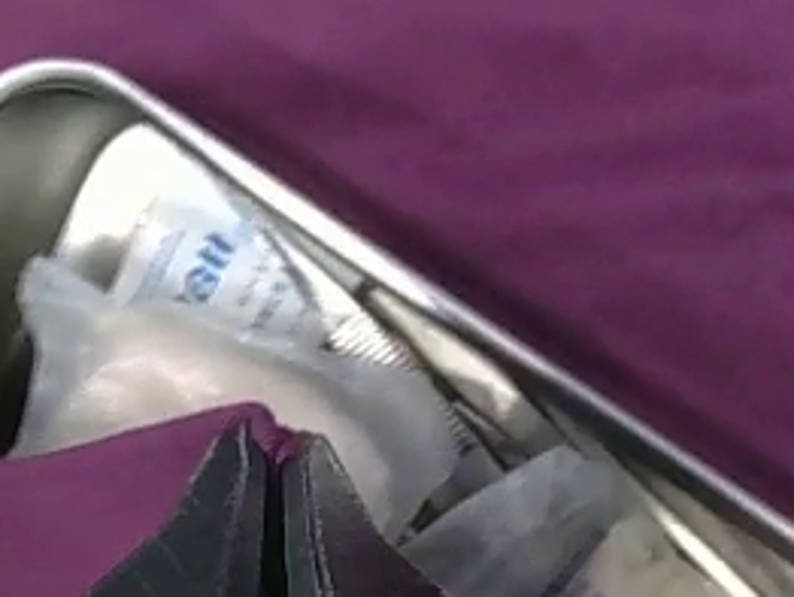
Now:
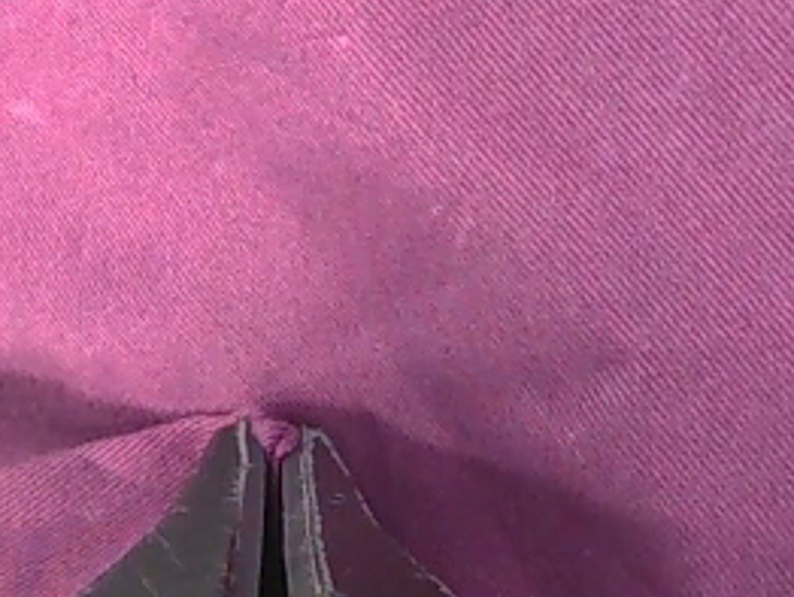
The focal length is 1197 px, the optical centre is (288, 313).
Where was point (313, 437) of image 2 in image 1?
on the gripper
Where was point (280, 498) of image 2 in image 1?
on the gripper
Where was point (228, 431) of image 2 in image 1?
on the gripper
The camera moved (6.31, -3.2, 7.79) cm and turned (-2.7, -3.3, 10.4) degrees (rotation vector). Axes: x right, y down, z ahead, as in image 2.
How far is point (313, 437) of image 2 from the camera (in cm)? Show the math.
Same point in image 1: it moves with the camera, so can't triangulate
Depth ≈ 13.8 cm
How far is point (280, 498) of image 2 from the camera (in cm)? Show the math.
Same point in image 1: it moves with the camera, so can't triangulate
Depth ≈ 12.7 cm
